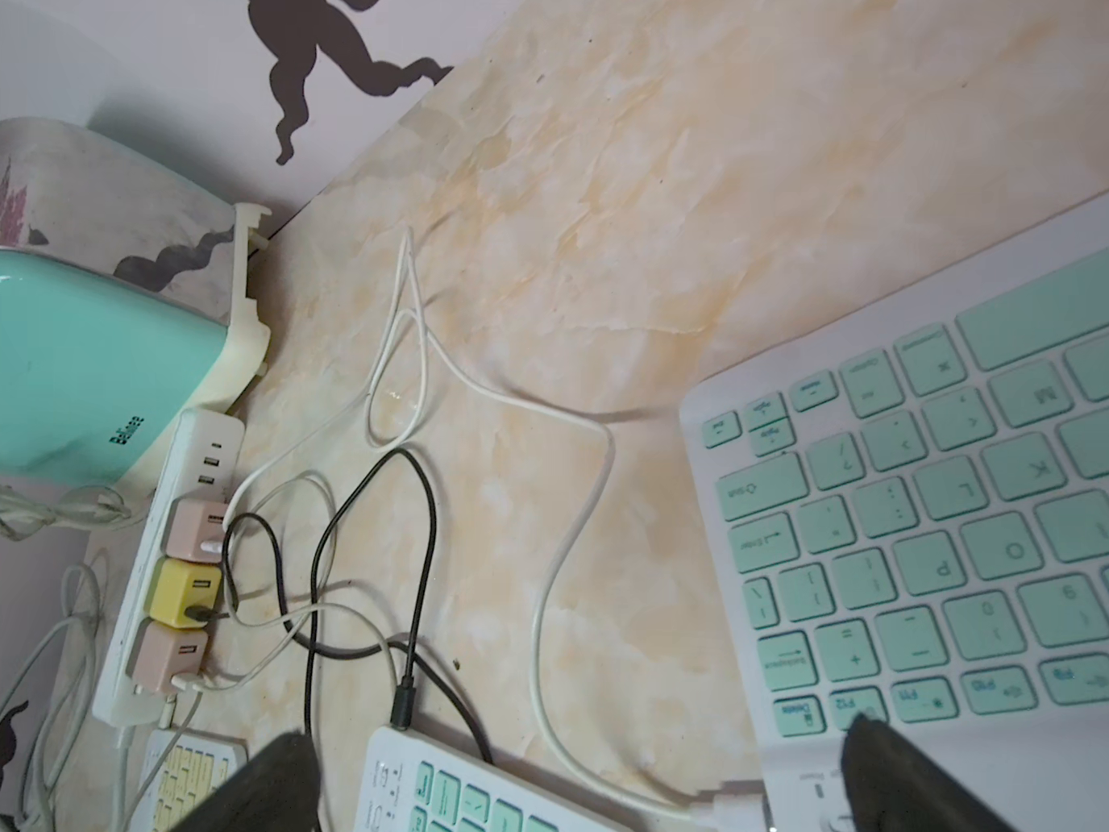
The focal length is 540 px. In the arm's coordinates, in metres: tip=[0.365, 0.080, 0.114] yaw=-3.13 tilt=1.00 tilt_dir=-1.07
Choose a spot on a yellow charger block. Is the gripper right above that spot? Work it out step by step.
Yellow charger block: at (184, 581)
Spot straight below the gripper: (765, 726)
Gap right in the image ~ -0.394 m
Gap up in the image ~ 0.069 m
Image right, in the arm's axes = (cos(yaw), sin(yaw)) = (cos(-3.13), sin(-3.13)) = (-1.000, -0.012)
Image up, in the arm's axes = (-sin(yaw), cos(yaw)) = (0.012, -1.000)
Move = gap right * image right + gap up * image up = -0.394 * (-1.000, -0.012) + 0.069 * (0.012, -1.000) = (0.395, -0.064) m
New position = tip + move = (0.365, 0.080) + (0.395, -0.064) = (0.760, 0.016) m
Distance to move = sqrt(0.395**2 + (-0.064)**2) = 0.400 m
Lined up (within 0.02 m)? 0.400 >= 0.02, so no
